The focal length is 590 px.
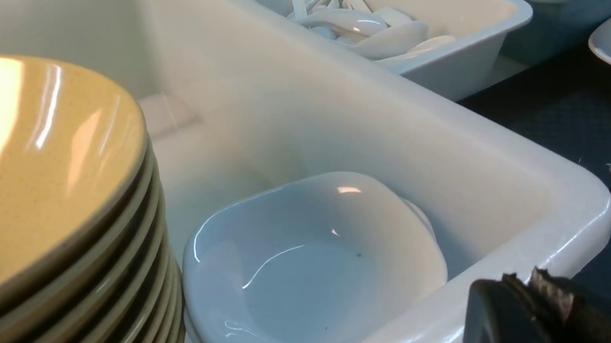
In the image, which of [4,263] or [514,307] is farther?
[4,263]

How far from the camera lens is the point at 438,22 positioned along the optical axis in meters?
0.589

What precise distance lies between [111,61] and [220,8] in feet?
0.604

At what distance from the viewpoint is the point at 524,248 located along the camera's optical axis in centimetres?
23.3

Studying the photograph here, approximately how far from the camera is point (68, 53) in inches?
22.01

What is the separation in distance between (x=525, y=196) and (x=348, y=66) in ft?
0.441

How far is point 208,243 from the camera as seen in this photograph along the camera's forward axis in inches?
12.24

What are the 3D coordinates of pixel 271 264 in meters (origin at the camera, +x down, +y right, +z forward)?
(0.050, -0.019, 0.317)

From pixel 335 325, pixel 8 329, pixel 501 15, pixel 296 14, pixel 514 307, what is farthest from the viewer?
pixel 296 14

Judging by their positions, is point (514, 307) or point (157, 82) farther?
point (157, 82)

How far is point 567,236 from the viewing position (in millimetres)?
235

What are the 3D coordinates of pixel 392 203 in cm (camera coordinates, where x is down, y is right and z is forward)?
(1.7, 4.6, 31.0)

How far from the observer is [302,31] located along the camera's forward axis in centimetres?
40.1

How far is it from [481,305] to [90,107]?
9.29 inches

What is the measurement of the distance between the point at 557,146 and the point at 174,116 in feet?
1.169

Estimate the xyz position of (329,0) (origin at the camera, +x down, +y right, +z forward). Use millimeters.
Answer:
(-199, 28, 686)

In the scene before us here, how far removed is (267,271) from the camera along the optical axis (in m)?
0.314

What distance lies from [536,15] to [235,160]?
0.305 meters

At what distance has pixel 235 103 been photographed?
49.3cm

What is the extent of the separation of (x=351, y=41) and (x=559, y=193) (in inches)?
14.94

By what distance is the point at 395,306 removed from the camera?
11.24 inches

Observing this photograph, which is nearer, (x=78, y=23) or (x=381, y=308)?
(x=381, y=308)

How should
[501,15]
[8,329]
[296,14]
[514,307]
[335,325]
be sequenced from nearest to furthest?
[514,307] < [8,329] < [335,325] < [501,15] < [296,14]
